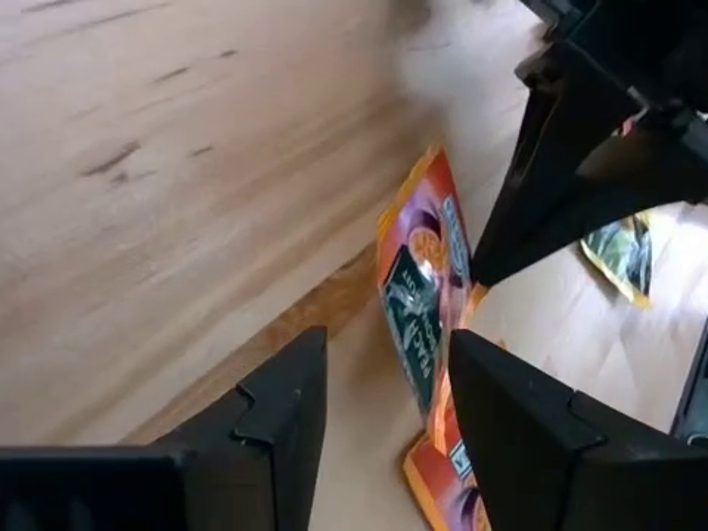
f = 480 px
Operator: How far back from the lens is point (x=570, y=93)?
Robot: 0.144 metres
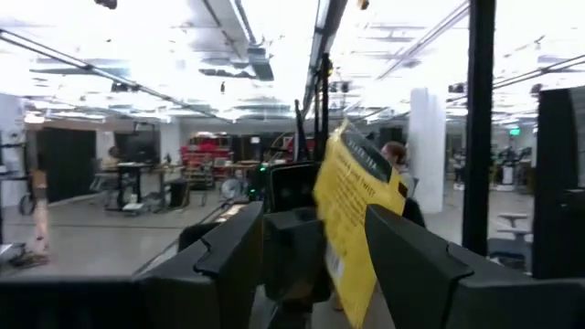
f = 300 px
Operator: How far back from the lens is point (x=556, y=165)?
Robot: 2.019 metres
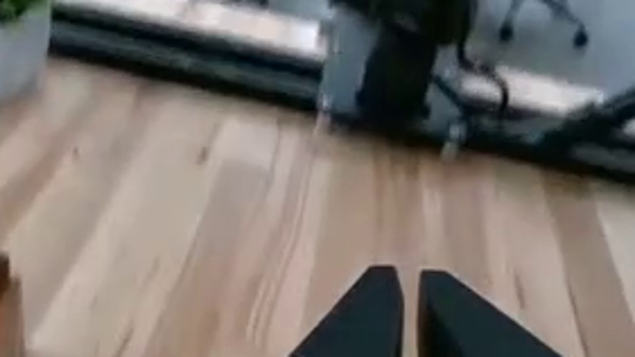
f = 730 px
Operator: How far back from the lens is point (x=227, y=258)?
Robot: 0.458 metres
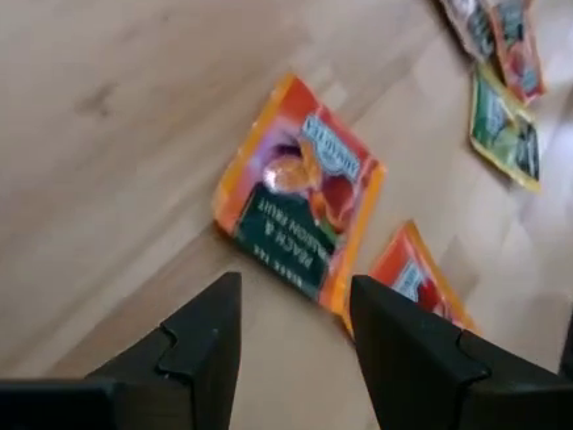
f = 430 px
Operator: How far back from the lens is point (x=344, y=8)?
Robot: 0.203 metres
